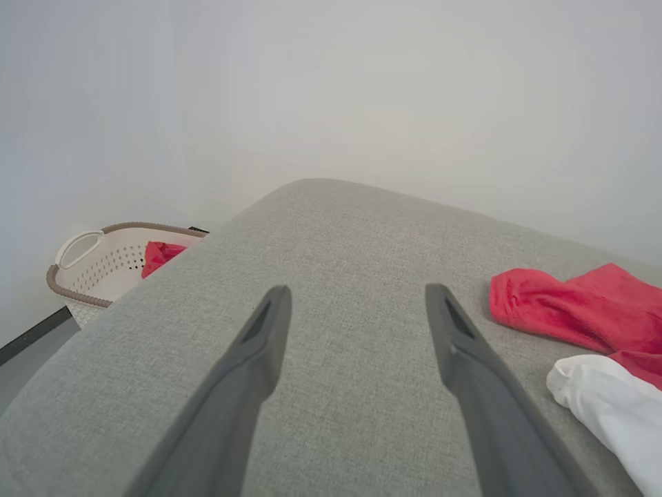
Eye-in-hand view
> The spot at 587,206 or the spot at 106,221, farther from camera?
The spot at 106,221
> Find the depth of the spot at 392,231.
40.3 cm
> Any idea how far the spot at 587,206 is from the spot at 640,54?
26.3 cm
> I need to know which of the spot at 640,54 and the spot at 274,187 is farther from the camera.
The spot at 274,187
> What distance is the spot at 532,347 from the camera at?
26.6 cm
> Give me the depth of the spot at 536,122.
55.5 cm
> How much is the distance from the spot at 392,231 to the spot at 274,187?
48.4 cm
